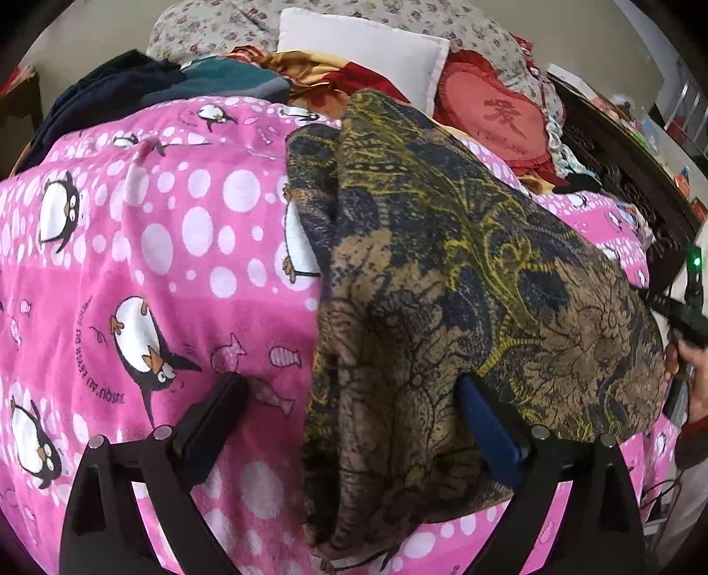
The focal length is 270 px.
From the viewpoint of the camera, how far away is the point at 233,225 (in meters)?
0.112

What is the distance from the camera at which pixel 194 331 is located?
4.12 inches

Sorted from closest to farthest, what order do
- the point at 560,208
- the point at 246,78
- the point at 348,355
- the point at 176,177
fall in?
the point at 348,355 → the point at 176,177 → the point at 246,78 → the point at 560,208

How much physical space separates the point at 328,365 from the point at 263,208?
76 mm

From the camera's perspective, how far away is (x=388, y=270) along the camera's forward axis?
8.8 centimetres

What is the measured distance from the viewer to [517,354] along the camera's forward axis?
11.7cm

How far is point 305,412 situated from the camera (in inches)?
3.89

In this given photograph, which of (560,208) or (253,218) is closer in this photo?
(253,218)

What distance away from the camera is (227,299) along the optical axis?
0.114 metres

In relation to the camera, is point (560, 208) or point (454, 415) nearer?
point (454, 415)

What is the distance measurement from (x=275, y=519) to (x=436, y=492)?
2.63 inches

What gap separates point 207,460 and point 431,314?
9.1cm

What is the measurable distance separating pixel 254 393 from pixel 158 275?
0.069m

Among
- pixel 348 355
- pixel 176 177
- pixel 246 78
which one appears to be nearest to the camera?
pixel 348 355

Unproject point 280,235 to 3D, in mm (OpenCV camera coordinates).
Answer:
(-32, -28, 116)

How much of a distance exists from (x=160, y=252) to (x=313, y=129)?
0.369 feet

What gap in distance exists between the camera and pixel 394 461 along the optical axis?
0.081 meters

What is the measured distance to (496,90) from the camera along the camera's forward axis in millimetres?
494

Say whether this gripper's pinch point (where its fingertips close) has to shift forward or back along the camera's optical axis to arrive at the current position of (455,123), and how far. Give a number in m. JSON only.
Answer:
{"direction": "forward", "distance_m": 0.401}

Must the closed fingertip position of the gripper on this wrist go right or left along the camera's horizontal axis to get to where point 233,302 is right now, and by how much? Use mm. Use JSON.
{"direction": "left", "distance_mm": 53}

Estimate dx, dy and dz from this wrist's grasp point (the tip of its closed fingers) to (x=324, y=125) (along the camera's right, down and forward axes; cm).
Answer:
(-1.8, -14.5, 1.9)

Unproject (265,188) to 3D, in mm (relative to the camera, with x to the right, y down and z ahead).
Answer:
(-41, -52, 117)

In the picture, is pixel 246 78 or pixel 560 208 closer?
pixel 246 78

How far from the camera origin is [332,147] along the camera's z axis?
135mm

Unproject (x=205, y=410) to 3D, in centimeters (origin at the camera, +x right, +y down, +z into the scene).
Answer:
(-4.9, 3.8, 7.6)

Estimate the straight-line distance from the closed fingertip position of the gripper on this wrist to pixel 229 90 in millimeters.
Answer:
402

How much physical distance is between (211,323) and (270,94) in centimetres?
37.1
